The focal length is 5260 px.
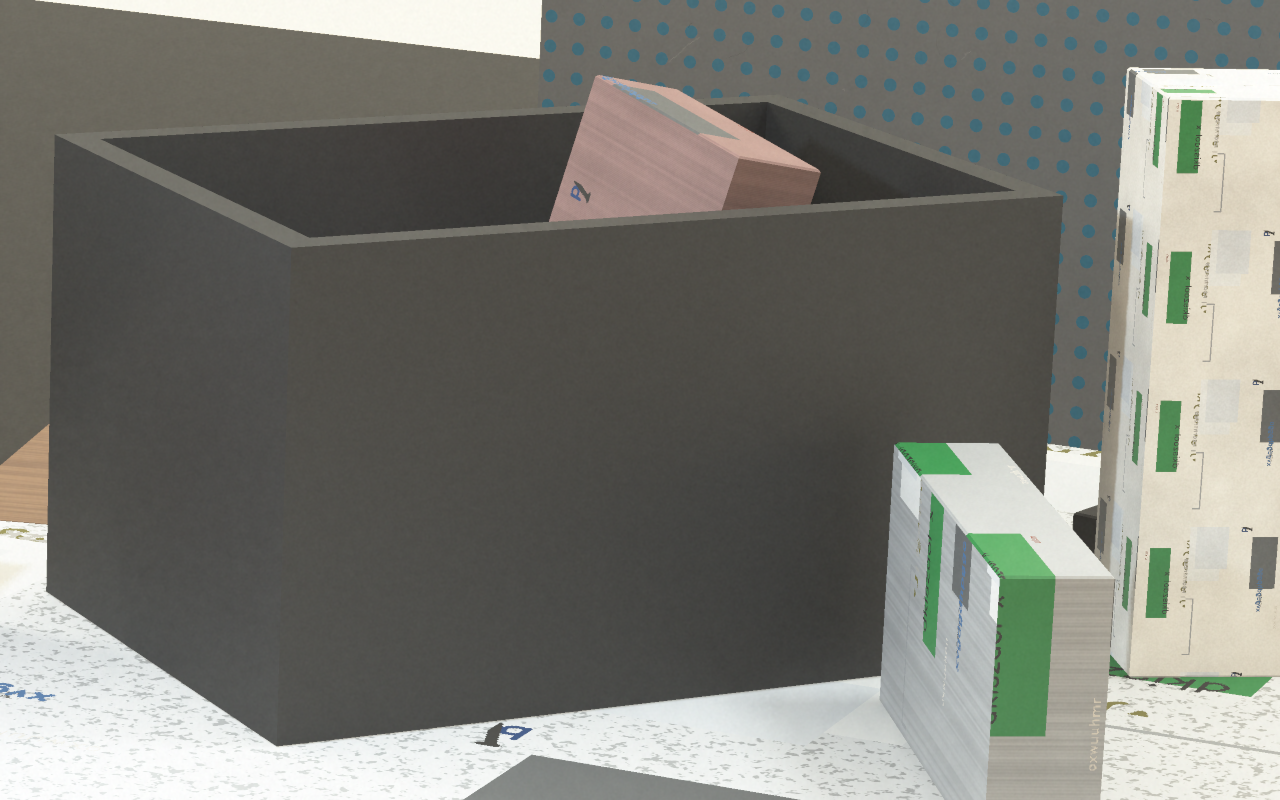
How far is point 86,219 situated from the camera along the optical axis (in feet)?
6.11

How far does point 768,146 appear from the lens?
6.130 feet

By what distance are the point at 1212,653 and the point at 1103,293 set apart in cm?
63.2

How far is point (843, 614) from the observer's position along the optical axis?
6.073ft

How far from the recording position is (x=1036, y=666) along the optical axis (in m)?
1.66

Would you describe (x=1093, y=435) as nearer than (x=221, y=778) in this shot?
No

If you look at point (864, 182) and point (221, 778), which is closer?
point (221, 778)

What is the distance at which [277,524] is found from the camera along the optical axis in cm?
173.9

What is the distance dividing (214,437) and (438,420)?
8.1 cm

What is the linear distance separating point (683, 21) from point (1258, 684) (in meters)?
0.76

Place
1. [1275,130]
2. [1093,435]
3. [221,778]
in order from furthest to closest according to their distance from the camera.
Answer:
[1093,435], [1275,130], [221,778]

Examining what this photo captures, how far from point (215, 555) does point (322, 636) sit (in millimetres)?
57

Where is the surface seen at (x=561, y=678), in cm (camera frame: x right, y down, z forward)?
(-2.7, 9.5, 180.1)

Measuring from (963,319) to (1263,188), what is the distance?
11.4 centimetres

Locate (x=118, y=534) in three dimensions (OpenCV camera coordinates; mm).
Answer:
(-184, 48, 1858)

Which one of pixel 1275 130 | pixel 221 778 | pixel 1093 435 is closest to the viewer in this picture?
pixel 221 778

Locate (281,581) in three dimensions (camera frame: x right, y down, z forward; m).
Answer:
(-0.119, 0.060, 1.739)

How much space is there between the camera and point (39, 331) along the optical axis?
5303mm

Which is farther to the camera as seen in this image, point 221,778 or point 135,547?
point 135,547

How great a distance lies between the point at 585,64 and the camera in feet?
8.45

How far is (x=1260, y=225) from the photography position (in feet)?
6.05

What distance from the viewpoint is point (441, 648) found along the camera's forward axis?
69.87 inches

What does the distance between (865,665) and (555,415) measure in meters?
0.16
